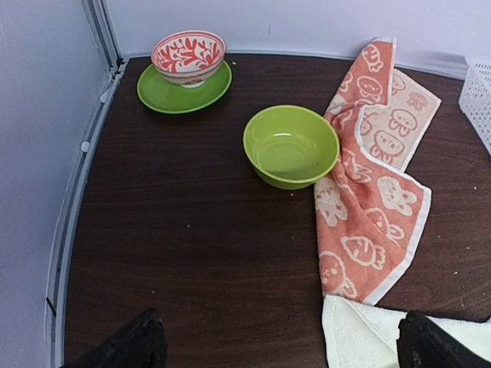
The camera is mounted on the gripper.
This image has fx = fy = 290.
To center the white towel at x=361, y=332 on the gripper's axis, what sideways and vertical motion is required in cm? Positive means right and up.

[8.4, -16.5]

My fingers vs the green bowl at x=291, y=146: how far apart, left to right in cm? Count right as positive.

1.3

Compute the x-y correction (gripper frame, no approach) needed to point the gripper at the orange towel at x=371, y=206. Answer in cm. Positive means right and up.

[11.0, -8.2]

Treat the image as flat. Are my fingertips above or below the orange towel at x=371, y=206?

below

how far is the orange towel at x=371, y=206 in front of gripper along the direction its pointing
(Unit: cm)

23.5

